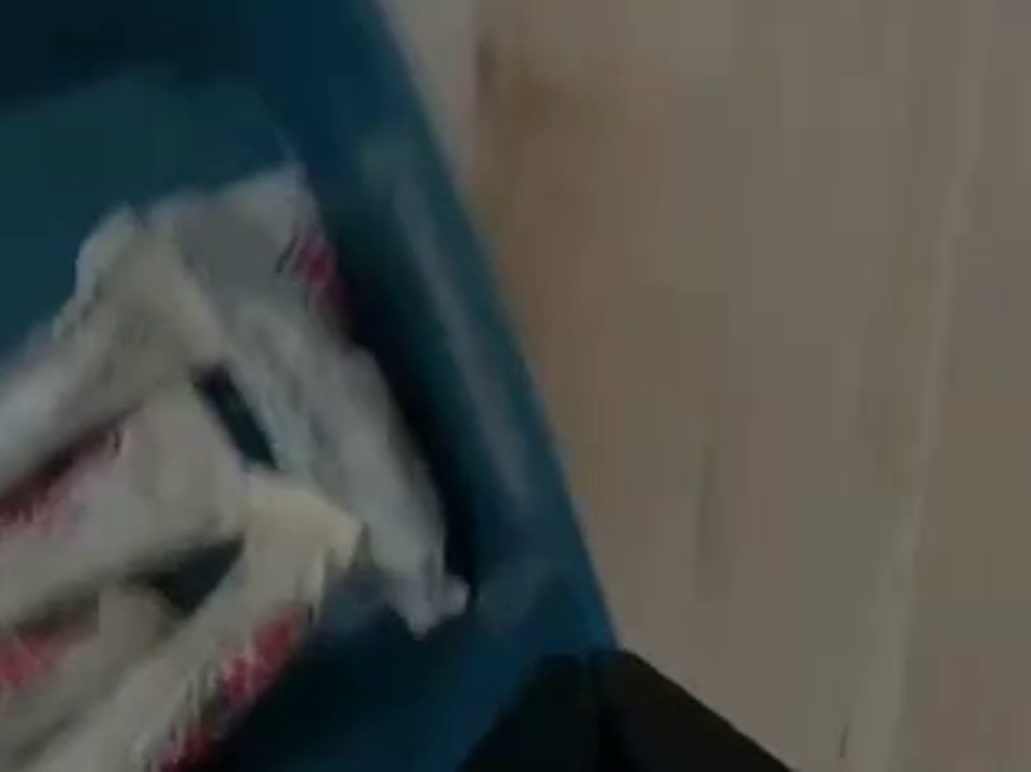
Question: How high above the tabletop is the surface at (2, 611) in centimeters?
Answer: 2.0 centimeters

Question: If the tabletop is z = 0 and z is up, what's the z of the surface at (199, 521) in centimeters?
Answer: 1.9 centimeters

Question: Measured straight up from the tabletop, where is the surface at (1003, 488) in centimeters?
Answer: 0.0 centimeters

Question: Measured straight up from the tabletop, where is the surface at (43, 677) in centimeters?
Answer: 2.0 centimeters

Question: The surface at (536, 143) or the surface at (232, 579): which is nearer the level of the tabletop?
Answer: The surface at (536, 143)

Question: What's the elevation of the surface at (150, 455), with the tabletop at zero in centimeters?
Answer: 1.8 centimeters

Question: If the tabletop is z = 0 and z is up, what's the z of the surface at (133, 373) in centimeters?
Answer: 1.7 centimeters

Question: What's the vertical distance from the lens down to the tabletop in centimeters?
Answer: 19.8 centimeters

